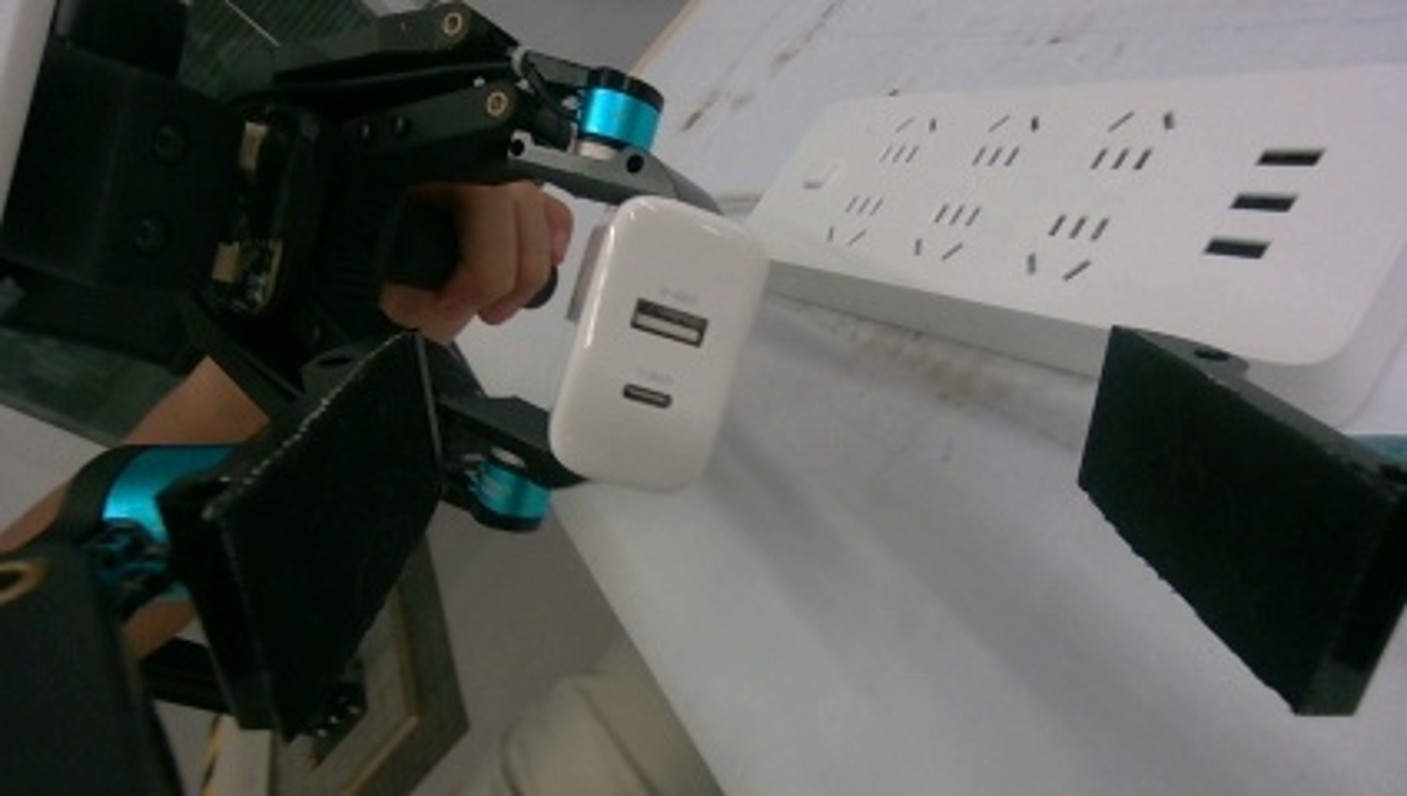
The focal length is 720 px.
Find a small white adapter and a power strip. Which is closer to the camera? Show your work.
Small white adapter: pixel (671, 286), depth ≈ 11.6 cm
Power strip: pixel (1010, 220), depth ≈ 22.2 cm
Depths: 11.6 < 22.2
Answer: small white adapter
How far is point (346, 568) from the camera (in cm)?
7.3
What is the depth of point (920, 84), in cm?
34.1
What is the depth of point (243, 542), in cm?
5.7
